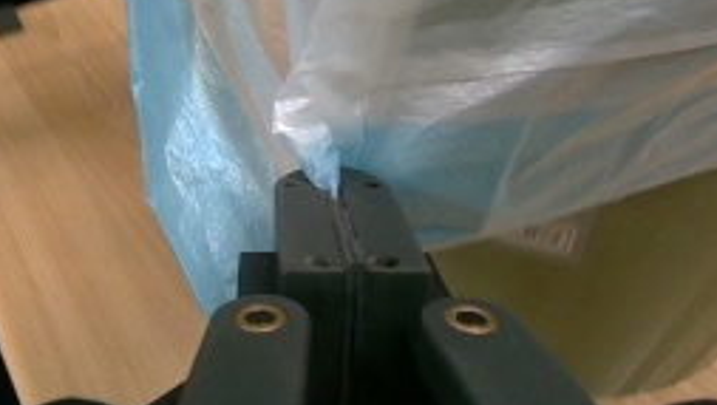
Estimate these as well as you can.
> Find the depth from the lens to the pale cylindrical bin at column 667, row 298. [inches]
7.2 inches
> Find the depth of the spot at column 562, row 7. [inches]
3.9 inches
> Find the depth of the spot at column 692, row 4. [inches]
3.9 inches
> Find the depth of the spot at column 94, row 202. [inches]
11.1 inches
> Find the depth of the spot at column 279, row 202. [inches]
3.9 inches
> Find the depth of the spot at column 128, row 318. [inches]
9.3 inches
